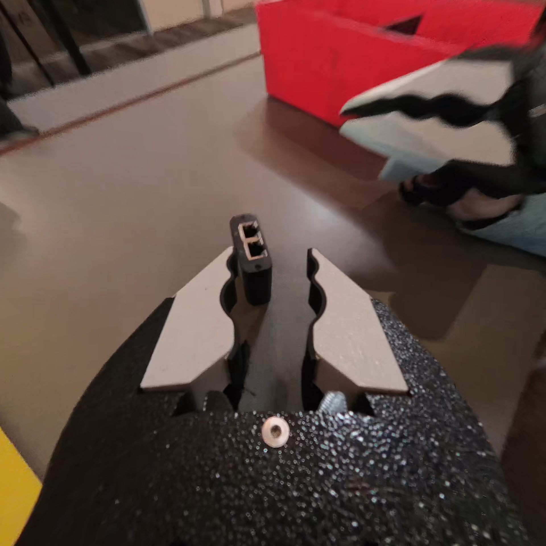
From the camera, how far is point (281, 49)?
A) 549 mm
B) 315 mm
B
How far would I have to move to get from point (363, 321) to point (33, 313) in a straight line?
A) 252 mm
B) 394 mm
A
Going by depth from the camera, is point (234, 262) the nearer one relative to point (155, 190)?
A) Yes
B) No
A
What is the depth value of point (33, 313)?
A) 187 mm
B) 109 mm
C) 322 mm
A
